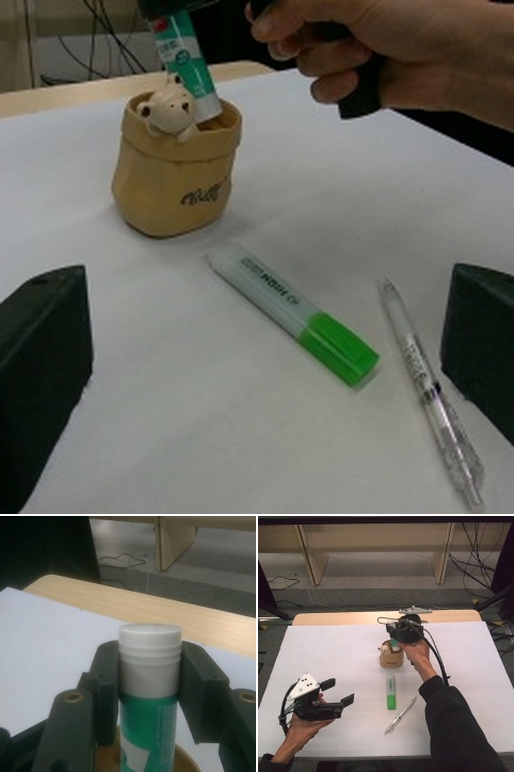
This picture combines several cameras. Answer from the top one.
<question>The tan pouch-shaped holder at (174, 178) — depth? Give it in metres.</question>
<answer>approx. 0.291 metres</answer>
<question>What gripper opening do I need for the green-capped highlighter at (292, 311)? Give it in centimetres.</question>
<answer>approx. 2.1 centimetres</answer>
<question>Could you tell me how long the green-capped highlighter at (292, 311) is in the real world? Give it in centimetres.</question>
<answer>approx. 12.1 centimetres</answer>
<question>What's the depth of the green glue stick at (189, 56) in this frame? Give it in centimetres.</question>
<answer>approx. 27.6 centimetres</answer>
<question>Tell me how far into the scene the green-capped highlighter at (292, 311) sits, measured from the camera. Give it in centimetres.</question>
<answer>approx. 27.0 centimetres</answer>
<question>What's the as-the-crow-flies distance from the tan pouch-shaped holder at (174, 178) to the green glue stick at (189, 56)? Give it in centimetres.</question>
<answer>approx. 7.3 centimetres</answer>
